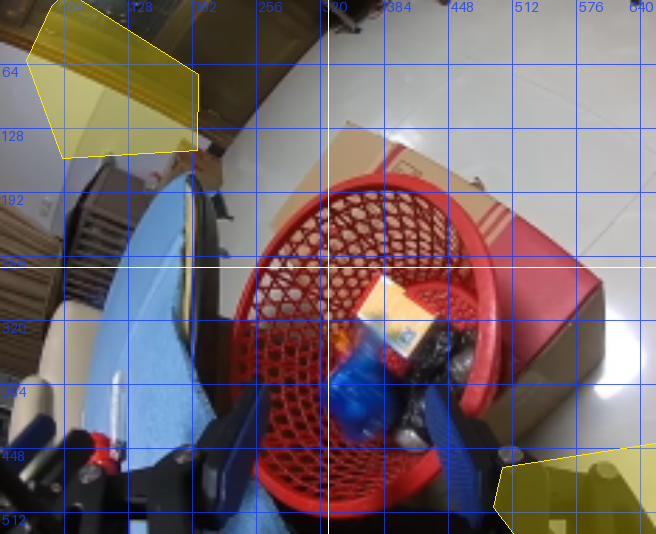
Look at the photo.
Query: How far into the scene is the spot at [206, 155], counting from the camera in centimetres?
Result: Estimated at 246.1 cm.
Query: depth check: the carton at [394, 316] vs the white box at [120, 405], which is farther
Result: The white box, I'd say.
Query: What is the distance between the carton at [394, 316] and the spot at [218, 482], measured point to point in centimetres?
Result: I'd say 23.2 cm.
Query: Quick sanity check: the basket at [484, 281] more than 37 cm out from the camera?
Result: No.
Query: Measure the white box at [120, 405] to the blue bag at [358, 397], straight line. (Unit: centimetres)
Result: Approximately 33.1 cm.
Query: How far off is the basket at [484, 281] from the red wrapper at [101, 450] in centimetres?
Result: It comes to 47.8 cm.
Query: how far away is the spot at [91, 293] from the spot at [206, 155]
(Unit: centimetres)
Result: About 138.4 cm, straight-line.
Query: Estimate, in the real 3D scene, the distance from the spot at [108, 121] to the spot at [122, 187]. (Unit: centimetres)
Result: Around 55.3 cm.
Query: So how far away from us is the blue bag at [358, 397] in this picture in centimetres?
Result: Looks like 25.0 cm.
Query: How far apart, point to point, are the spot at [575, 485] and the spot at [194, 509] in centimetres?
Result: Best guess: 9.5 cm.
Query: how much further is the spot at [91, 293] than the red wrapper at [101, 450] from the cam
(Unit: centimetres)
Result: Just about 186.9 cm.
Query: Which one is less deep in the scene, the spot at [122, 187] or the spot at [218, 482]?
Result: That's the spot at [218, 482].
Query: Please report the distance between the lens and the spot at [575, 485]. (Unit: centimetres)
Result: Depth: 5.8 cm.
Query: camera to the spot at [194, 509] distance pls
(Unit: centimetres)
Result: Somewhere near 5.9 cm.
